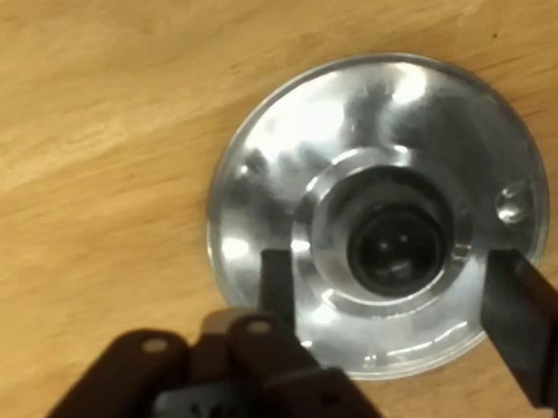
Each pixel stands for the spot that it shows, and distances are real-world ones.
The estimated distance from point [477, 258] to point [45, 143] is 12.4 centimetres.
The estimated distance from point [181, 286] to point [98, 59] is 6.9 centimetres.
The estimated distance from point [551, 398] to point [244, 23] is 11.7 centimetres.
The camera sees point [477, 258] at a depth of 18.4 centimetres.
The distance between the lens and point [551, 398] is 13.4 centimetres.
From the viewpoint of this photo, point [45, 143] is 18.6 centimetres away.
